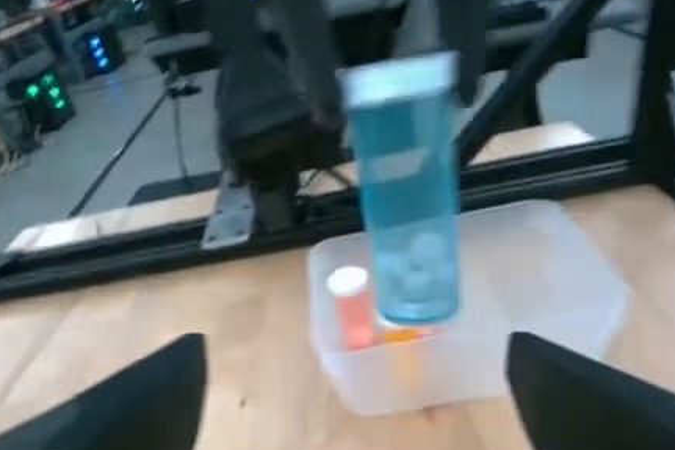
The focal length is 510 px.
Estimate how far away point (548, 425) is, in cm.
9.2
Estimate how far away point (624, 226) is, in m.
0.435
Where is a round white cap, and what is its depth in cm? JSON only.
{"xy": [350, 278], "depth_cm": 35.2}
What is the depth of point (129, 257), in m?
0.538
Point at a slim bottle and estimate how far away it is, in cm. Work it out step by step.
Location: (398, 91)
Edges: (399, 61), (405, 324)
Apparent size = √((405 - 399)² + (324 - 61)²) = 263 px
True size ≈ 5.7 cm
Distance from the camera = focal length × true size / apparent size = 510 × 5.7 / 263 = 11.1 cm
